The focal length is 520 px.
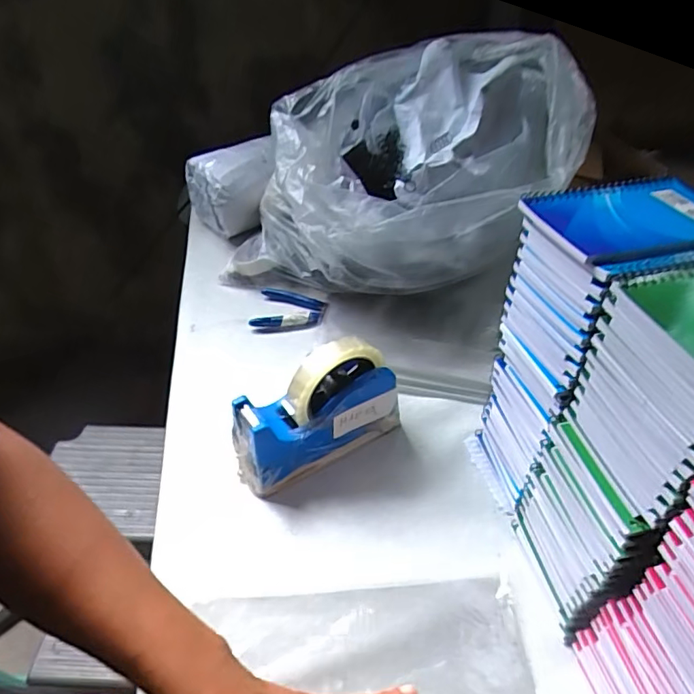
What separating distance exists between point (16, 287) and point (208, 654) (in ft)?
4.124

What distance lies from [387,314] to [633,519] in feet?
1.447

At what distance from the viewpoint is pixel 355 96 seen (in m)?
0.638

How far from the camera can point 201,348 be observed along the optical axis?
669 millimetres

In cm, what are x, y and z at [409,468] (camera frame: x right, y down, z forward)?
(6.2, 11.9, 51.0)

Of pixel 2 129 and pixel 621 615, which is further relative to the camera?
pixel 2 129

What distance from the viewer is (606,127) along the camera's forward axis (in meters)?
0.909

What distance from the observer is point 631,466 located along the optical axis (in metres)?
0.302

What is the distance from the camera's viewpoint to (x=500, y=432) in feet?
1.603

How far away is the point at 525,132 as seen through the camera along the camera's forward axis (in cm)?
56.6

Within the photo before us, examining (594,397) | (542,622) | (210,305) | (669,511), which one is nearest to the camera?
(669,511)

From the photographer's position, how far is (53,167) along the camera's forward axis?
1.077 m

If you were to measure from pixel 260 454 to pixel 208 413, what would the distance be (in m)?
0.259

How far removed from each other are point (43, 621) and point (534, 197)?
41.0 centimetres

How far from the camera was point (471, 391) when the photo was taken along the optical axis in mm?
577

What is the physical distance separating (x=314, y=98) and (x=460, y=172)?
19.5 centimetres

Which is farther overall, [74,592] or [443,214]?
[443,214]

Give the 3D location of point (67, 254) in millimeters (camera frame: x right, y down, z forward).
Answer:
(-656, -216, 1220)

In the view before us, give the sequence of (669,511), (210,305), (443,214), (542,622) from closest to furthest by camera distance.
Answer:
(669,511)
(542,622)
(443,214)
(210,305)

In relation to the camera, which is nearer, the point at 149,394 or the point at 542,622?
the point at 542,622

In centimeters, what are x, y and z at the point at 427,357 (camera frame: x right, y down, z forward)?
(9.7, 1.3, 62.6)

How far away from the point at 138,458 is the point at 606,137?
3.465 feet

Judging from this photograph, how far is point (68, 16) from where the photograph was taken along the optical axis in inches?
33.35
